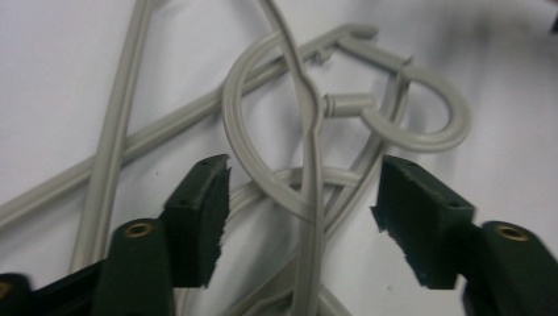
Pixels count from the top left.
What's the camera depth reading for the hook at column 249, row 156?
~0.134 meters
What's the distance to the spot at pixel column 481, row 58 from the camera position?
~0.226 meters
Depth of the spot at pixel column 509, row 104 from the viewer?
~0.204 meters
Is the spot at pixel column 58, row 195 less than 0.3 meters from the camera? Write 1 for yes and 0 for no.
1
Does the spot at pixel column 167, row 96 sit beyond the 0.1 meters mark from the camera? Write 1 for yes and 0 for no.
1
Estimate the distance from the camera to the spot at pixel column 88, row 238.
~0.123 meters
